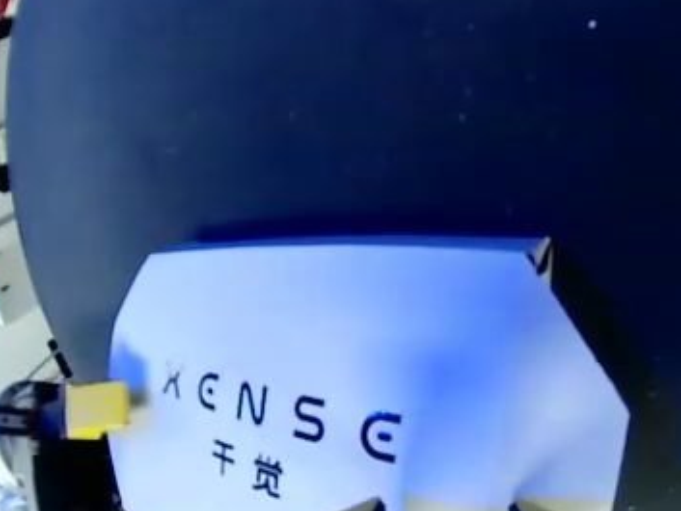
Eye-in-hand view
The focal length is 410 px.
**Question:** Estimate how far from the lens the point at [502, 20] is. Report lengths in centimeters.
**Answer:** ~12.1cm.

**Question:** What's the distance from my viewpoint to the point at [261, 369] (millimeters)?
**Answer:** ~141mm.

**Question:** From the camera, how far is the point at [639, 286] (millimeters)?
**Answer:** ~119mm.

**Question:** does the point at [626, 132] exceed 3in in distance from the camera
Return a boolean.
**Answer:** True

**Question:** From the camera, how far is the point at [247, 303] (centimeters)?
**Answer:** ~16.2cm.

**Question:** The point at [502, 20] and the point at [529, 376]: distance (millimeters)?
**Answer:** ~124mm.

